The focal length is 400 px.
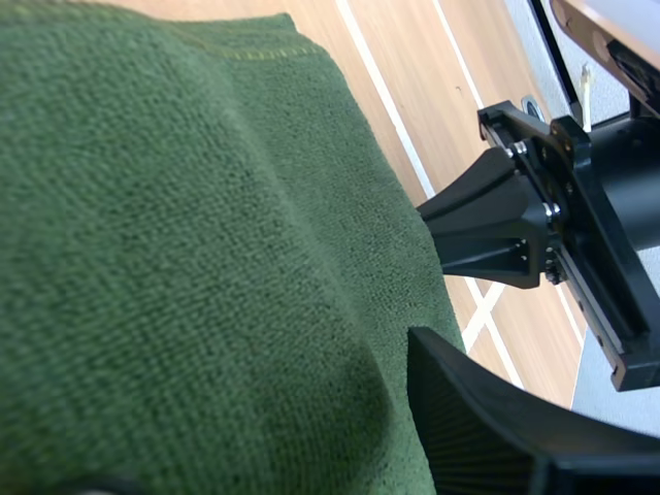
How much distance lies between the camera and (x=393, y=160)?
8.89 inches

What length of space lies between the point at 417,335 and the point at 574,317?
0.374 m

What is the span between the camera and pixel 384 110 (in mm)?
230

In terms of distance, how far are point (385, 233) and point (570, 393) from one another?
11.91 inches

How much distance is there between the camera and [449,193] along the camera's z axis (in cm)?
18.8

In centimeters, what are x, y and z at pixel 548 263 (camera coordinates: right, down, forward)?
(9.1, 0.8, 17.2)

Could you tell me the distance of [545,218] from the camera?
6.16 inches

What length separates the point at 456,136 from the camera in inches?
11.59

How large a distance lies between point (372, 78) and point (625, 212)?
144mm

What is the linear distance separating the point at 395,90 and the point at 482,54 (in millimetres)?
194

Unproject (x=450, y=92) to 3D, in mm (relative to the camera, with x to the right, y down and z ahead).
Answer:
(86, -117, 305)

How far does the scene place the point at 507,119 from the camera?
0.660 feet

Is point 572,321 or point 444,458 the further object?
point 572,321

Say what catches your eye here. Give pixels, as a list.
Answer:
- cloth (187, 206)

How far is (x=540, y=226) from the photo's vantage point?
0.157m

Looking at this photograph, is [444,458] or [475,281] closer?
[444,458]

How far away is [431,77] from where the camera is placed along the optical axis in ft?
0.942

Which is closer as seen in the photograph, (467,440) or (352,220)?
(467,440)
